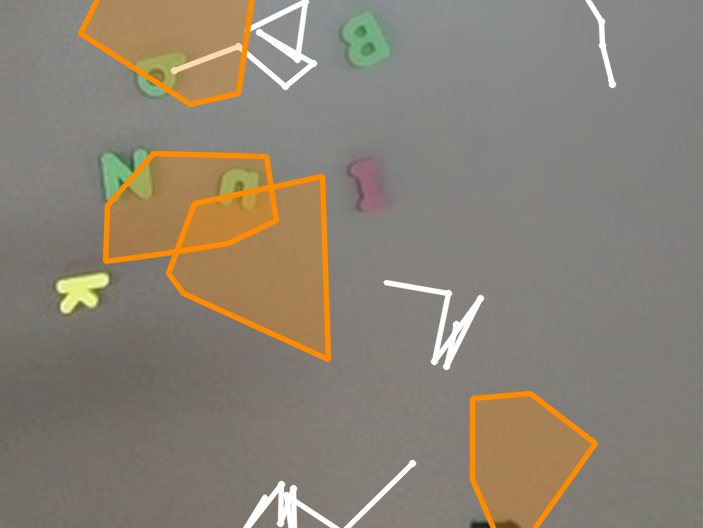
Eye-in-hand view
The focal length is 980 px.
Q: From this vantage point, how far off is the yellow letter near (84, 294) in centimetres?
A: around 61.2 centimeters
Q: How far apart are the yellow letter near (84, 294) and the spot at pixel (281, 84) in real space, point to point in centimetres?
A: around 18.3 centimeters
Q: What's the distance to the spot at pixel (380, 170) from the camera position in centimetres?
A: around 62.5 centimeters
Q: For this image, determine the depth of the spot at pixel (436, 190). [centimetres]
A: around 63.3 centimeters
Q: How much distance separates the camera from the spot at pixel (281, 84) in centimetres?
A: around 60.9 centimeters
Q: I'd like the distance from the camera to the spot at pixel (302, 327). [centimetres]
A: around 64.1 centimeters
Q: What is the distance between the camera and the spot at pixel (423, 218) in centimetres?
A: around 63.6 centimeters
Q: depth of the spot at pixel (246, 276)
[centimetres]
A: around 63.1 centimeters
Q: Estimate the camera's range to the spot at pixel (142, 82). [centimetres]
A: around 59.6 centimeters
